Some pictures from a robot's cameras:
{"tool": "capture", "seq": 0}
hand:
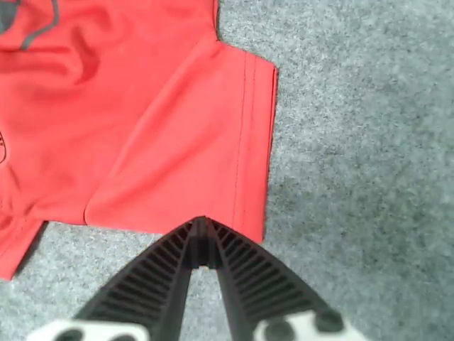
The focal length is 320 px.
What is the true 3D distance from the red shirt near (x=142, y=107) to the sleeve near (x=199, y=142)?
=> 0.041 metres
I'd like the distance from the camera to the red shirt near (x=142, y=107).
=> 0.192 metres
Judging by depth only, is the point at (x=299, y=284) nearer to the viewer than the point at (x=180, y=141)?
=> yes
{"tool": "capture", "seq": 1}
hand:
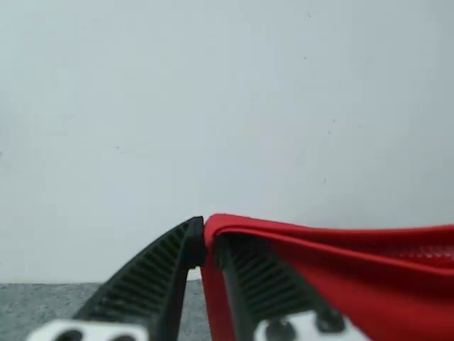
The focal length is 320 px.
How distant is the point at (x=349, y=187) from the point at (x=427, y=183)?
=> 0.097 metres
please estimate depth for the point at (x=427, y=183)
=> 0.407 metres
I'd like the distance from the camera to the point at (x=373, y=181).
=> 0.405 metres
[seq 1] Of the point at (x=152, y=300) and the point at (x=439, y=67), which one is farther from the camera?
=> the point at (x=439, y=67)
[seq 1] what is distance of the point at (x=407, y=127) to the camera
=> 0.384 metres
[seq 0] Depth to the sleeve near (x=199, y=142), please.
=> 0.189 metres
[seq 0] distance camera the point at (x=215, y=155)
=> 0.188 metres
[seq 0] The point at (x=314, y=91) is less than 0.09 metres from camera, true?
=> no
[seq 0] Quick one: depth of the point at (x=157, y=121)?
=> 0.191 metres
